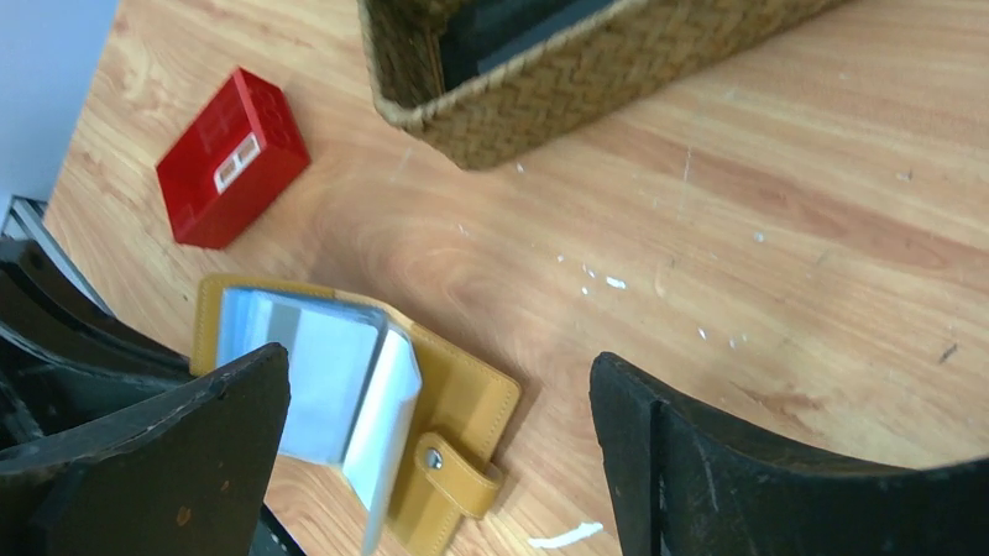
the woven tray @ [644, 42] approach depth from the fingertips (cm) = 10.0
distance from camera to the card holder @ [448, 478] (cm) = 22.9
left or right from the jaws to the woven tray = right
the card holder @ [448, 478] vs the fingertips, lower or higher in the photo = lower
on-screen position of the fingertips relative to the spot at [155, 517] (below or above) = above
